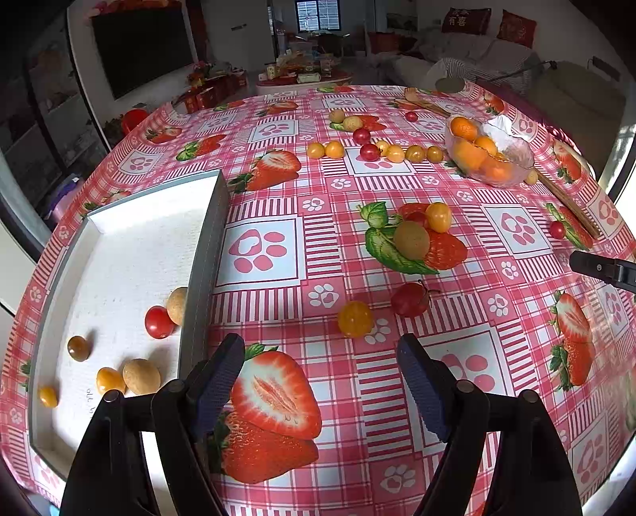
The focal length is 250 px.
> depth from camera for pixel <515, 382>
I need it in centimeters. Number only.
11
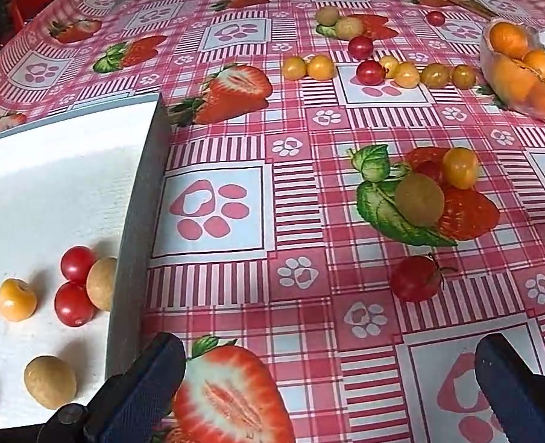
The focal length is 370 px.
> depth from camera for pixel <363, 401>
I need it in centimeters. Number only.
14
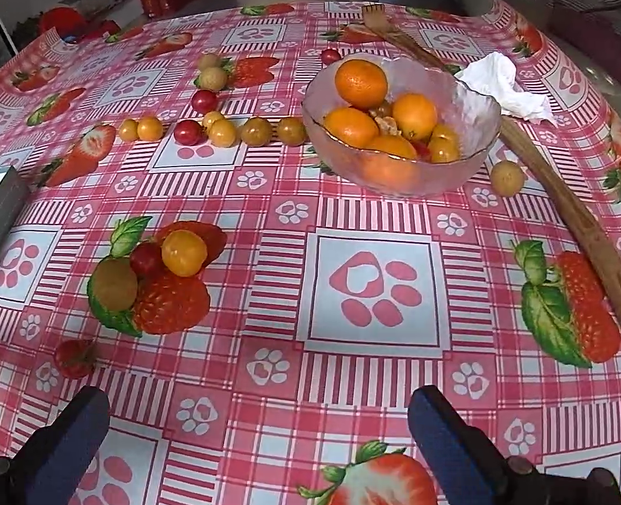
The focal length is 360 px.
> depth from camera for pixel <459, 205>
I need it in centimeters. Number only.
21
